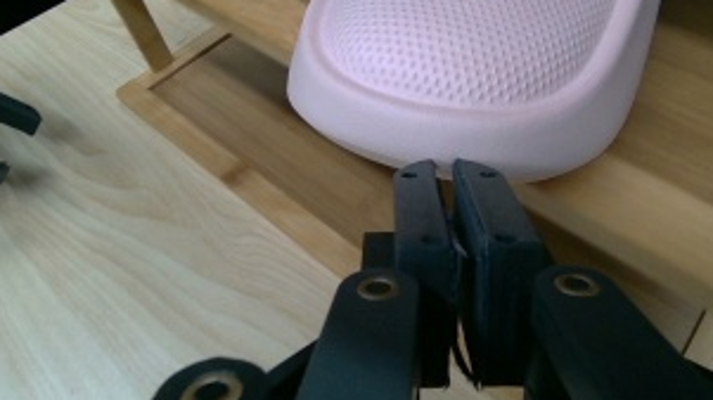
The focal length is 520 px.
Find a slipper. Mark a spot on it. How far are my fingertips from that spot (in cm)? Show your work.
Where the fingertips would meet: at (442, 195), depth ≈ 11.2 cm
Slipper: at (477, 29), depth ≈ 14.2 cm
Forward = object depth − fingertip depth = 14.2 − 11.2 = 3.0 cm
Right of the fingertips ≈ 1.2 cm
Down from the fingertips ≈ -4.4 cm
Distance = √(forward² + right² + down²) = √(3.0² + 1.2² + (-4.4)²) = 5.5 cm
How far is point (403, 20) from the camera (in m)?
0.147
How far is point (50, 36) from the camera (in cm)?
49.9
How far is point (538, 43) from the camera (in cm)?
13.7
